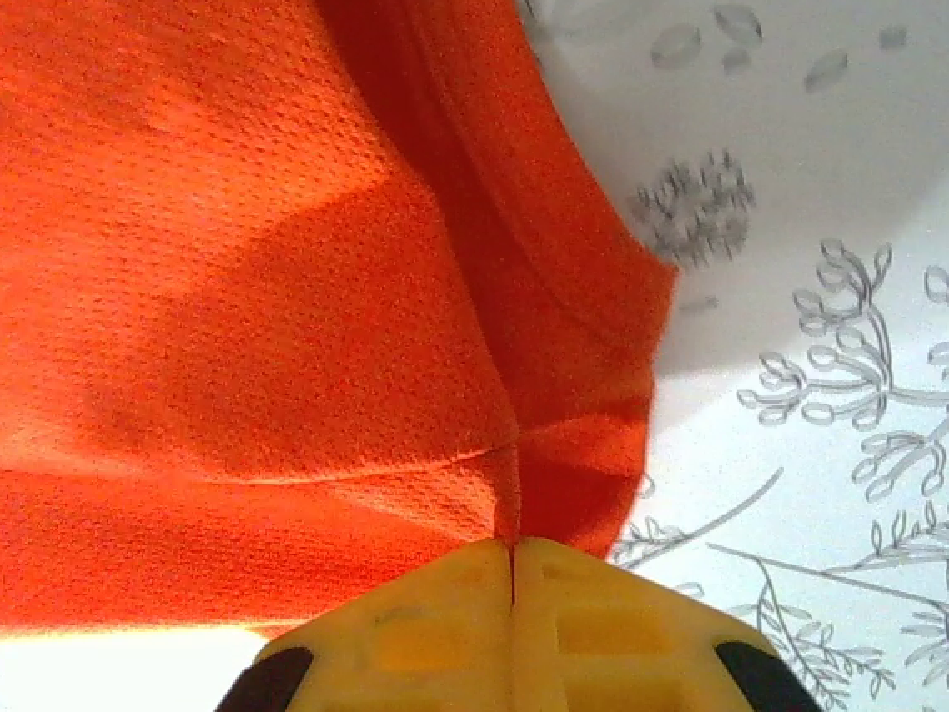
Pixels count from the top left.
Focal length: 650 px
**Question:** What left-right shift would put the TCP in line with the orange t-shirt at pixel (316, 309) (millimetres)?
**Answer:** Left by 30 millimetres

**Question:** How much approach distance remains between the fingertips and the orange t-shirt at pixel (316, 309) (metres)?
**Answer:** About 0.022 metres

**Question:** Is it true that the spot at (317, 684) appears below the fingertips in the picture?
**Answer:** Yes

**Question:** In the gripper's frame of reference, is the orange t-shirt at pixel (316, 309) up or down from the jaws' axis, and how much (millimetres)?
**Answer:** Up by 32 millimetres

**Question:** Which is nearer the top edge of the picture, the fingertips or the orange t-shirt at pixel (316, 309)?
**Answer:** The orange t-shirt at pixel (316, 309)

